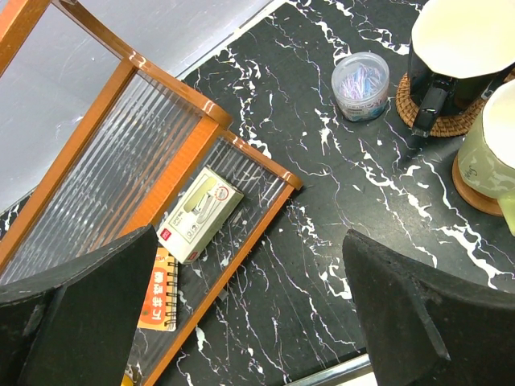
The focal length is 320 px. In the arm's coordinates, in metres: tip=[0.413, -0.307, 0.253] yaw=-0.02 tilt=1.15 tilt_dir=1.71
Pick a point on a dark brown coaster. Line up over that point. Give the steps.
Dark brown coaster: pixel (485, 204)
Where the gripper would land: (318, 258)
Error right in the image ≈ 0.169 m
Error up in the image ≈ 0.049 m
Image right, in the arm's axes = (cos(yaw), sin(yaw)) = (cos(-0.02), sin(-0.02)) = (1.000, -0.020)
Image up, in the arm's axes = (-sin(yaw), cos(yaw)) = (0.020, 1.000)
Move = error right × image right + error up × image up = 0.169 × (1.000, -0.020) + 0.049 × (0.020, 1.000) = (0.170, 0.046) m
New position = tip + move = (0.413, -0.307) + (0.170, 0.046) = (0.583, -0.261) m
Distance to move = √(0.170² + 0.046²) = 0.176 m
Lined up to begin with (within 0.02 m)? 0.176 ≥ 0.02, so no
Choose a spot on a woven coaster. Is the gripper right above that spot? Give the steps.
Woven coaster: pixel (447, 126)
Where the gripper would land: (318, 258)
Error right in the image ≈ 0.147 m
Error up in the image ≈ 0.137 m
Image right, in the arm's axes = (cos(yaw), sin(yaw)) = (cos(-0.02), sin(-0.02)) = (1.000, -0.020)
Image up, in the arm's axes = (-sin(yaw), cos(yaw)) = (0.020, 1.000)
Move = error right × image right + error up × image up = 0.147 × (1.000, -0.020) + 0.137 × (0.020, 1.000) = (0.150, 0.134) m
New position = tip + move = (0.413, -0.307) + (0.150, 0.134) = (0.563, -0.173) m
Distance to move = √(0.150² + 0.134²) = 0.201 m
Lined up (within 0.02 m)? 0.201 ≥ 0.02, so no
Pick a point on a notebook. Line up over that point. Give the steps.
Notebook: pixel (158, 315)
Where the gripper would land: (318, 258)
Error right in the image ≈ -0.207 m
Error up in the image ≈ -0.069 m
Image right, in the arm's axes = (cos(yaw), sin(yaw)) = (cos(-0.02), sin(-0.02)) = (1.000, -0.020)
Image up, in the arm's axes = (-sin(yaw), cos(yaw)) = (0.020, 1.000)
Move = error right × image right + error up × image up = -0.207 × (1.000, -0.020) + (-0.069) × (0.020, 1.000) = (-0.208, -0.065) m
New position = tip + move = (0.413, -0.307) + (-0.208, -0.065) = (0.205, -0.372) m
Distance to move = √((-0.208)² + (-0.065)²) = 0.218 m
Lined up to begin with (within 0.02 m)? 0.218 ≥ 0.02, so no
